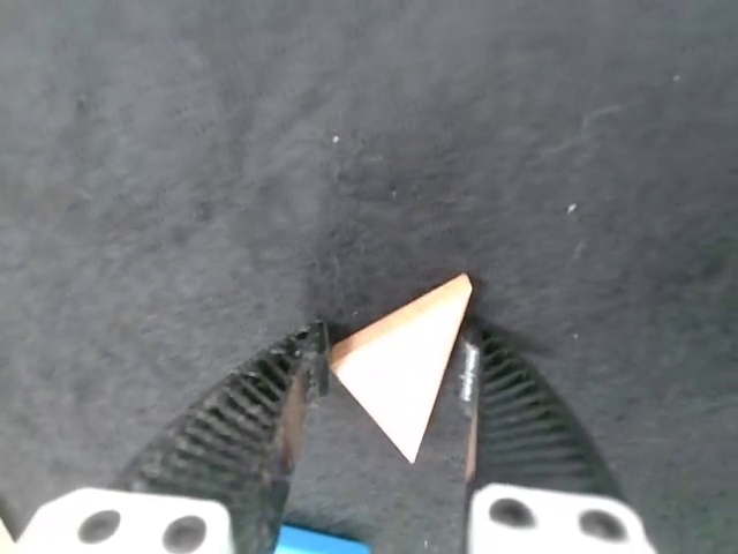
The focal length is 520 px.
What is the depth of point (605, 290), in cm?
10.7
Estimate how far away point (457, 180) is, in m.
0.098
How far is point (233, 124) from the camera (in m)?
0.095
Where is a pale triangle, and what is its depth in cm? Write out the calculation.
Location: (405, 371)
Edge pixels: (348, 338), (444, 370)
Apparent size = √((444 − 348)² + (370 − 338)²) = 101 px
Physical size ≈ 2.2 cm
Distance = focal length × physical size ÷ apparent size = 520 × 2.2 ÷ 101 = 11.3 cm
